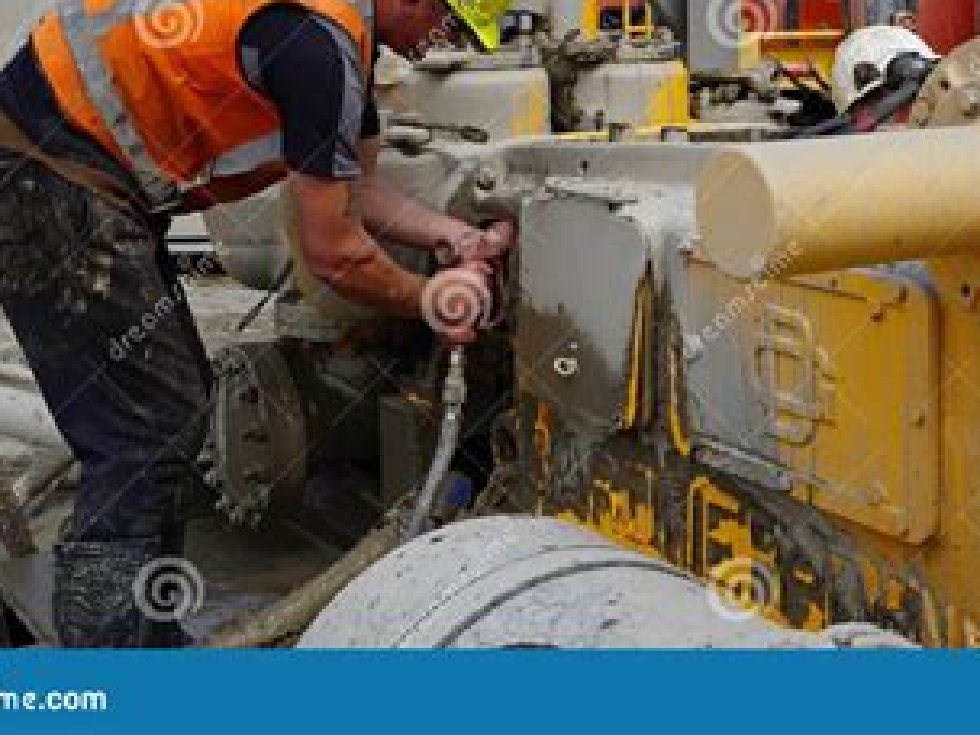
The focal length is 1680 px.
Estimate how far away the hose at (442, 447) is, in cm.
300.0
